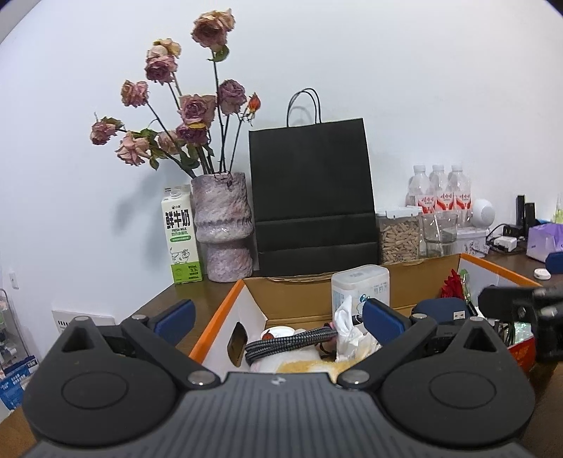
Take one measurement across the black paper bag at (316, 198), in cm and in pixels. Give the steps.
Real span ≈ 25.5 cm
Opposite edges: (253, 205), (372, 192)
Span in pixels = √((372 - 253)² + (205 - 192)²) = 120 px
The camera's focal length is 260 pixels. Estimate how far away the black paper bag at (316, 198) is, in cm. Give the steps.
Distance = focal length · real span / span in pixels = 260 · 25.5 / 120 = 55.2 cm
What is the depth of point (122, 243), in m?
0.729
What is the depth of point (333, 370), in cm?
16.1
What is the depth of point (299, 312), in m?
0.357
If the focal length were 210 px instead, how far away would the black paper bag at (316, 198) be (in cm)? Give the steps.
Distance = focal length · real span / span in pixels = 210 · 25.5 / 120 = 44.6 cm
